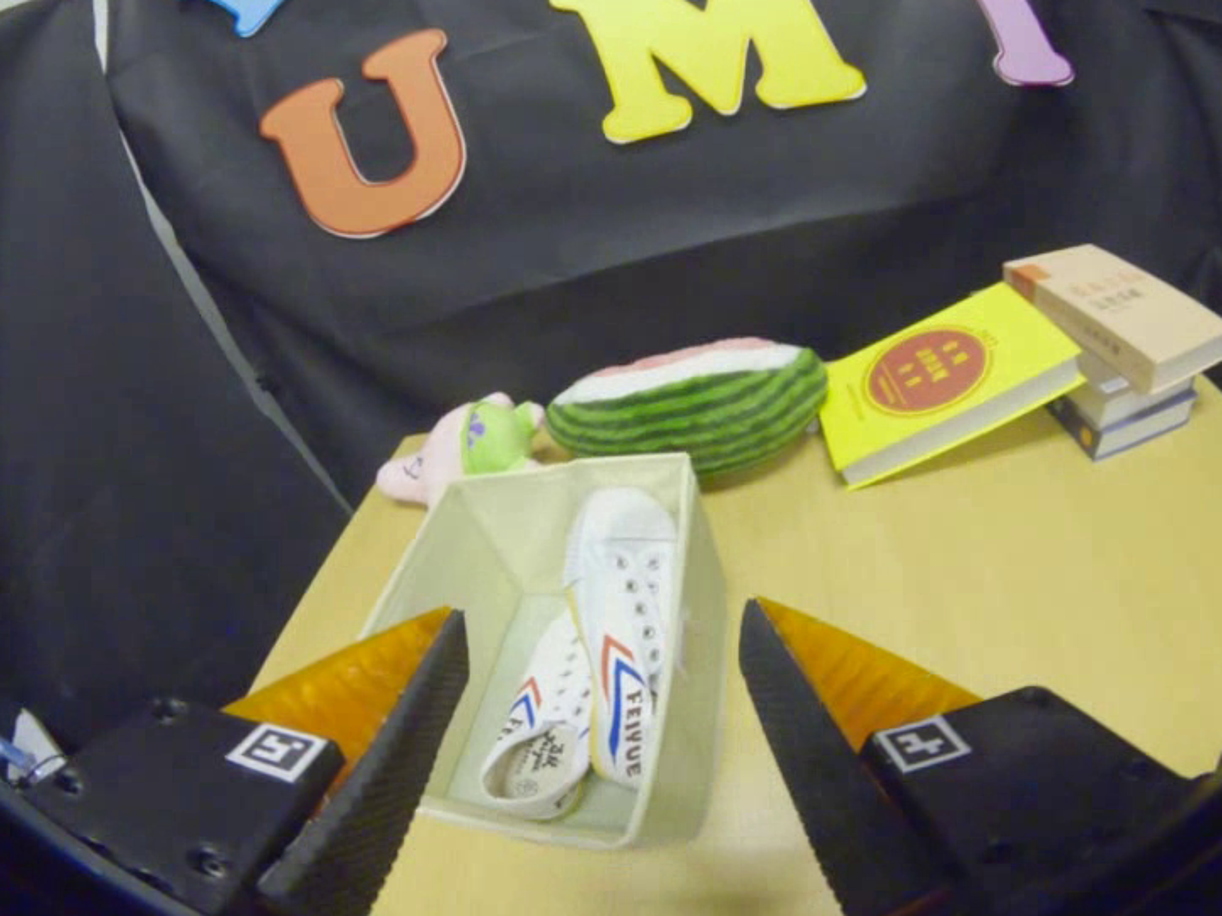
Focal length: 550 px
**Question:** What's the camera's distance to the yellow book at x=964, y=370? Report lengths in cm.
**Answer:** 45.5 centimetres

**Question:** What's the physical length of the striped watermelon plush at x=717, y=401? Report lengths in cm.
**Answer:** 29.2 centimetres

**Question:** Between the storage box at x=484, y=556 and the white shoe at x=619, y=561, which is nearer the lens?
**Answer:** the white shoe

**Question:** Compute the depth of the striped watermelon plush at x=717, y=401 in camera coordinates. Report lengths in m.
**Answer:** 0.502 metres

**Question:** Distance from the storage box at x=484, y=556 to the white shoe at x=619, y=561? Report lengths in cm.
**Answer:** 13.9 centimetres

